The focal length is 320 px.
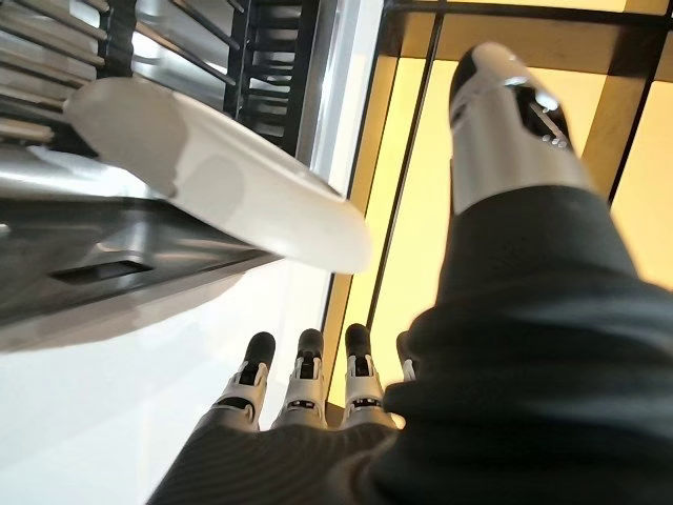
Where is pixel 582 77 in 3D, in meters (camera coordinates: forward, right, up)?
(0.357, 0.282, 0.198)

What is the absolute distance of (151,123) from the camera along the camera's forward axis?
0.117 metres

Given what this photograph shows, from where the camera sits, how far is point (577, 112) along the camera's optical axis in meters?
0.363

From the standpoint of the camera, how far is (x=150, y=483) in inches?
8.58

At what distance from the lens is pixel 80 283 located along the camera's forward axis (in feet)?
0.451

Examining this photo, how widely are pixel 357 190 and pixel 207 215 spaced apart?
305 mm

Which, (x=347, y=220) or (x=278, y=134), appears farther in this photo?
(x=278, y=134)

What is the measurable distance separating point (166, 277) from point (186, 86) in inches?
6.83

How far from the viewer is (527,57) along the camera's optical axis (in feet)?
1.166

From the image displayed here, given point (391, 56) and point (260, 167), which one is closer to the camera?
point (260, 167)

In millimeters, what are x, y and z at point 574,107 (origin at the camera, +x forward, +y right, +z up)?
(363, 278, 167)

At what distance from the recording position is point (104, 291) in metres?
0.144

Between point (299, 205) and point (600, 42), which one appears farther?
point (600, 42)

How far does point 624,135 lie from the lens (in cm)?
33.4

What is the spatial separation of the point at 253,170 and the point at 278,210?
0.019 m

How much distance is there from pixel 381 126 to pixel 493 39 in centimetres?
14.2

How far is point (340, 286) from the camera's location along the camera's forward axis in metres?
0.447

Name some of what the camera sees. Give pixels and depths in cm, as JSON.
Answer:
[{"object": "plate", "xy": [210, 179], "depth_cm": 12.1}]
